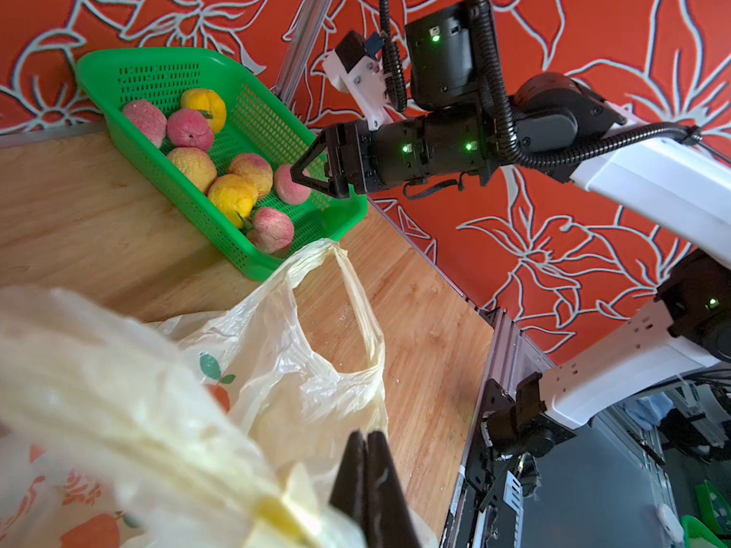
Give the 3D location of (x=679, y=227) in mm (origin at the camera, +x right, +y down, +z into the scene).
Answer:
(271, -37, 275)

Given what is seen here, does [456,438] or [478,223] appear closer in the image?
[456,438]

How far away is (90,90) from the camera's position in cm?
37.1

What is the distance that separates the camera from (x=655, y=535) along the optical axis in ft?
2.172

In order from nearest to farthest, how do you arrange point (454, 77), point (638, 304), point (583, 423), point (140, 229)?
point (454, 77)
point (140, 229)
point (583, 423)
point (638, 304)

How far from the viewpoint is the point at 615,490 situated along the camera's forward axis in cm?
66.9

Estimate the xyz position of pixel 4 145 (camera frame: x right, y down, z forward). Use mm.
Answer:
(-439, -147, 390)

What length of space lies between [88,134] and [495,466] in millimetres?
769

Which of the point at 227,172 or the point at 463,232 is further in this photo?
the point at 463,232

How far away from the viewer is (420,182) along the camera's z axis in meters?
0.324

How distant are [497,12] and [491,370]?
1.999 ft

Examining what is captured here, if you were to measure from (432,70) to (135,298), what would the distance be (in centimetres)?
38.6

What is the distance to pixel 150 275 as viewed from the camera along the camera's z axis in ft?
1.306

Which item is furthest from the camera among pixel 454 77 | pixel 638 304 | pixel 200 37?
pixel 638 304

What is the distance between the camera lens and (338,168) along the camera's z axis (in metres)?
0.331

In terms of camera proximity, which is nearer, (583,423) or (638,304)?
(583,423)

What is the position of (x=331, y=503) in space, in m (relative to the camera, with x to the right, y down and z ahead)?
(-0.007, 0.045, 0.069)

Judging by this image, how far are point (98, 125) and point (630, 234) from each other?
91.1cm

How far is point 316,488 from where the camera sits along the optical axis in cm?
26.5

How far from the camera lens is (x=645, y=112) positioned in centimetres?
50.6

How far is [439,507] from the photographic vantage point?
44.8 centimetres

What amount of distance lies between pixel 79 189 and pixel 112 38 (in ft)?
0.638

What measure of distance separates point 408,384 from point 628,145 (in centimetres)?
40.4
